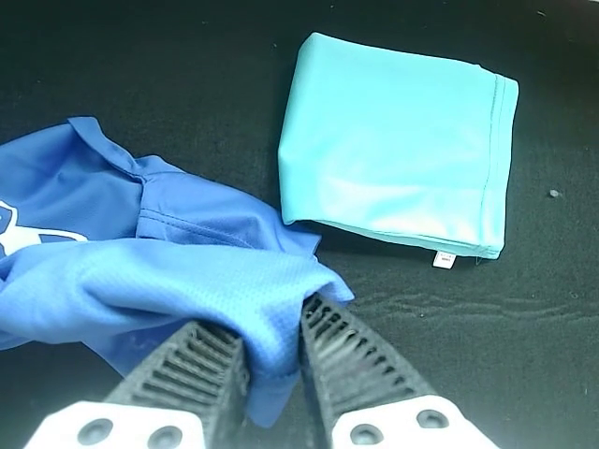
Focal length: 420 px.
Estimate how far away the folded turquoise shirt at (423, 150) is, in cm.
31.1
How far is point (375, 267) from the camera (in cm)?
31.2
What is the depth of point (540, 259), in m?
0.33
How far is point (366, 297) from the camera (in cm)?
30.5
